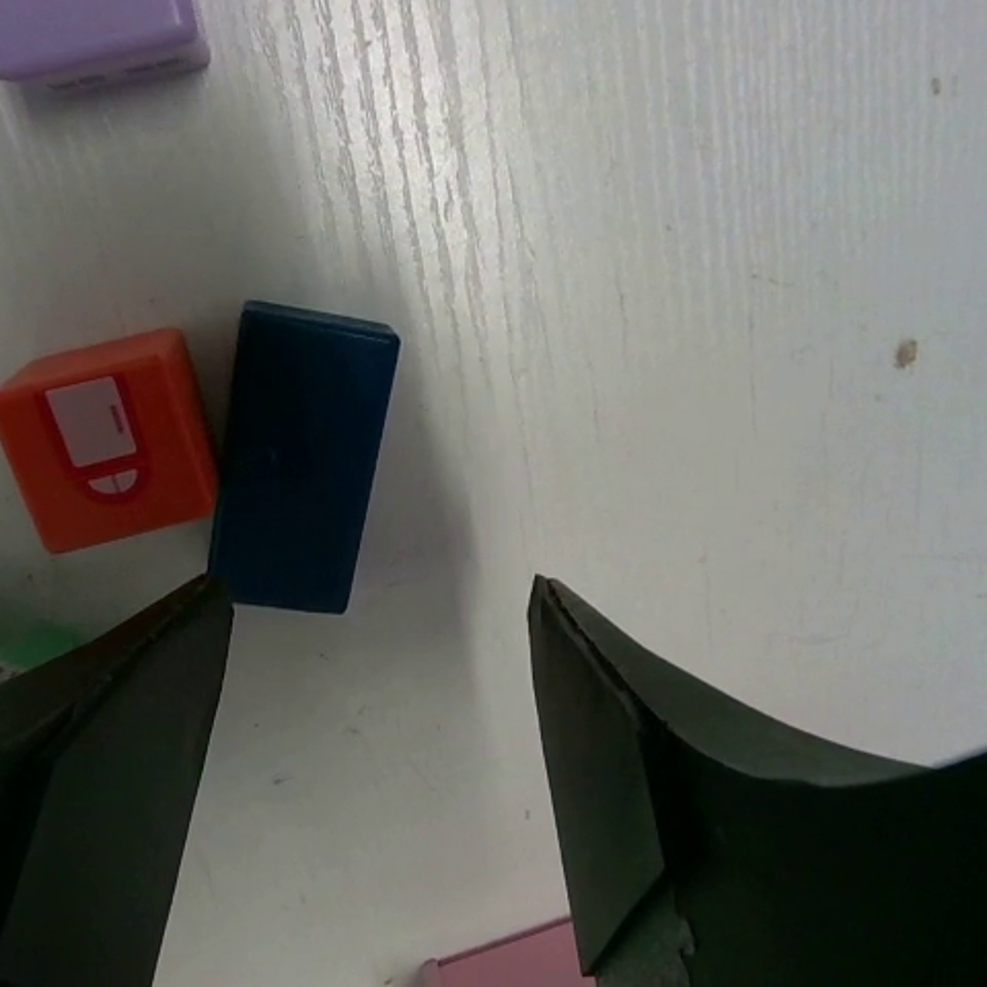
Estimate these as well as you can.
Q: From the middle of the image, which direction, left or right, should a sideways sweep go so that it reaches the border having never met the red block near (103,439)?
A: right
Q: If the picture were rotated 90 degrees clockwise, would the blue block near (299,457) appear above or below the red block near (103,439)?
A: below
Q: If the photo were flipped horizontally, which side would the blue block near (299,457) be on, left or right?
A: right
